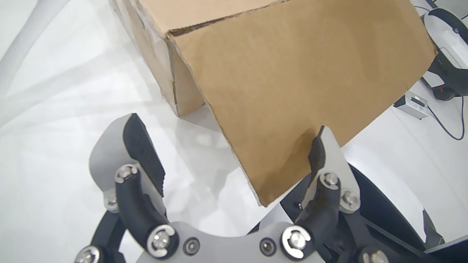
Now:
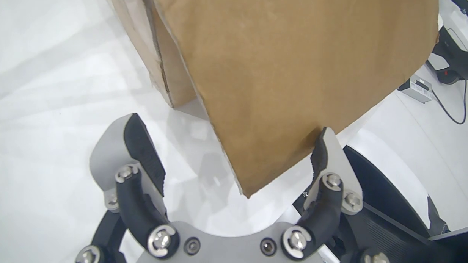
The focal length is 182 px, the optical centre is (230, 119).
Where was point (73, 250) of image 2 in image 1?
[86, 239]
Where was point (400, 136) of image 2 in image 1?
[397, 152]
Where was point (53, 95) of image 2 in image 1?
[78, 105]
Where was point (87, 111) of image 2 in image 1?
[106, 119]
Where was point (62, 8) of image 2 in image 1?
[89, 33]
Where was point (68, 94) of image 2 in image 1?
[91, 104]
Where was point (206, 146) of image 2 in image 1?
[205, 152]
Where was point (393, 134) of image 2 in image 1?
[391, 150]
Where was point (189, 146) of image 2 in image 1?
[191, 151]
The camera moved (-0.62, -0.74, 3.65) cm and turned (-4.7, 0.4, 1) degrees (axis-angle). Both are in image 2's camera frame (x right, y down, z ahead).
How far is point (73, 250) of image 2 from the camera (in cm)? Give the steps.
Match in image 1: (86, 239)
Lens distortion: too large to triangulate
Depth ~ 16.3 cm
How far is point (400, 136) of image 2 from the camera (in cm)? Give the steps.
Match in image 1: (397, 152)
Lens distortion: too large to triangulate
Depth ~ 110.3 cm
